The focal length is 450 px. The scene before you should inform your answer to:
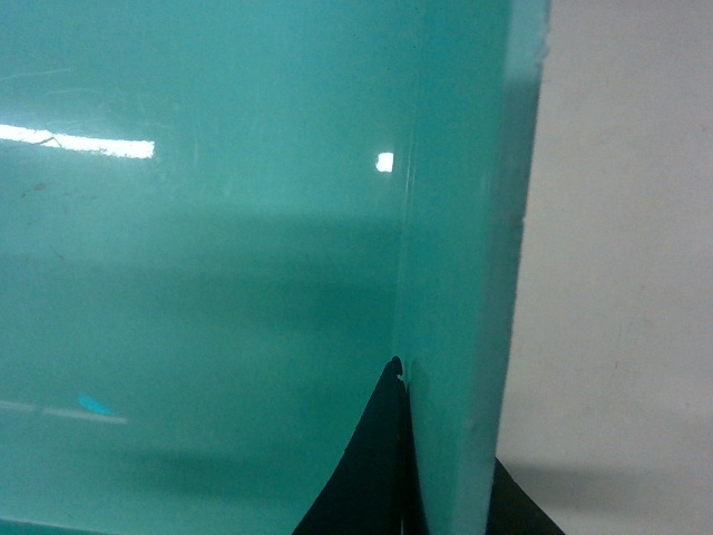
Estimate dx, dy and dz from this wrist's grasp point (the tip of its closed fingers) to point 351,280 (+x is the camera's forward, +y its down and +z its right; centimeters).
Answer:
(4.5, -2.2, -1.3)

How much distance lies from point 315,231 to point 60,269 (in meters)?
0.09

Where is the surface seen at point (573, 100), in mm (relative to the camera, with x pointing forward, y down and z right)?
(136, -54, 64)

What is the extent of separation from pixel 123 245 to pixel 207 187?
0.04 metres

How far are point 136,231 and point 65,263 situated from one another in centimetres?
2.9

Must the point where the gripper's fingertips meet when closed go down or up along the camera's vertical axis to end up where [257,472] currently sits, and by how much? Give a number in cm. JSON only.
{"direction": "down", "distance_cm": 4.6}

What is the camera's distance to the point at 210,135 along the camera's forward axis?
14.3cm

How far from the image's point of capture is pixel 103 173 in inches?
5.81

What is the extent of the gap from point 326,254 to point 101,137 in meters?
0.08

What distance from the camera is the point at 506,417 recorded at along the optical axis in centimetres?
14.8

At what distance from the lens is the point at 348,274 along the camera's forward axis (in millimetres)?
146

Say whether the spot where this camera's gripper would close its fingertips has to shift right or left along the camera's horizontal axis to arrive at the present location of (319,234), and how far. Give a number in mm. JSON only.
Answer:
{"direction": "left", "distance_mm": 24}

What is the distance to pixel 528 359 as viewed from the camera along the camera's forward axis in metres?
0.14

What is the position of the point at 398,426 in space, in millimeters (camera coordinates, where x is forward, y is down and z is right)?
(78, 26, 6)

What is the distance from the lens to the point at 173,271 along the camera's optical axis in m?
0.15

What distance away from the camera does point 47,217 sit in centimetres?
15.1

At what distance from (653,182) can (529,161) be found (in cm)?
8.6

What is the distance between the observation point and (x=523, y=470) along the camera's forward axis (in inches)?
5.87

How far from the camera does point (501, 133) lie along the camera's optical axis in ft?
0.21

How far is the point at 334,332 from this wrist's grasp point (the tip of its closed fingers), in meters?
0.05

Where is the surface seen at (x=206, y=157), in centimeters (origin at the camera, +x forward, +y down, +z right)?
(14.5, -3.9, -5.1)

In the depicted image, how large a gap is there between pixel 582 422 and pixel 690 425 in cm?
3.4
